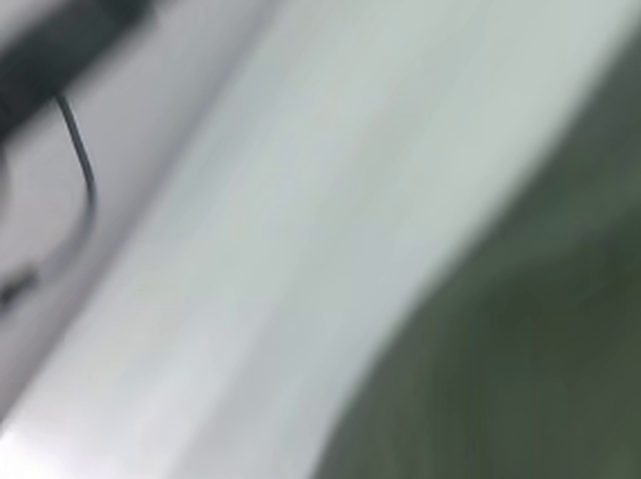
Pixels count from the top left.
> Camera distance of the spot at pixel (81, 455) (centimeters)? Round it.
77 cm
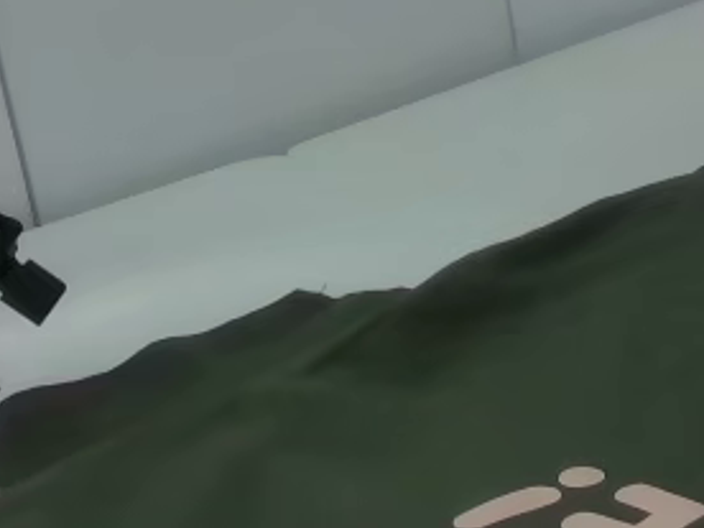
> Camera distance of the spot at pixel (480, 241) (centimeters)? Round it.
75 cm
